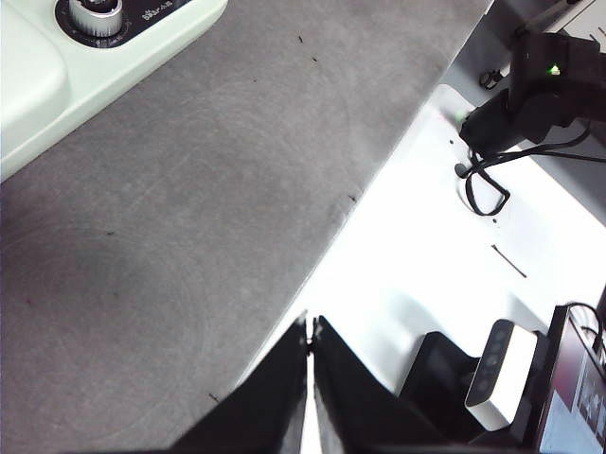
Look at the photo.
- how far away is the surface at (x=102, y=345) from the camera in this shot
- 28.6 cm
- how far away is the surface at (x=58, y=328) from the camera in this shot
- 27.9 cm
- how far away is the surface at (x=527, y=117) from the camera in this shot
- 42.5 cm
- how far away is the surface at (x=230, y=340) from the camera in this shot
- 32.0 cm
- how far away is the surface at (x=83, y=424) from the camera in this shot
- 26.7 cm
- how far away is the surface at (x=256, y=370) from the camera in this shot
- 9.0 cm
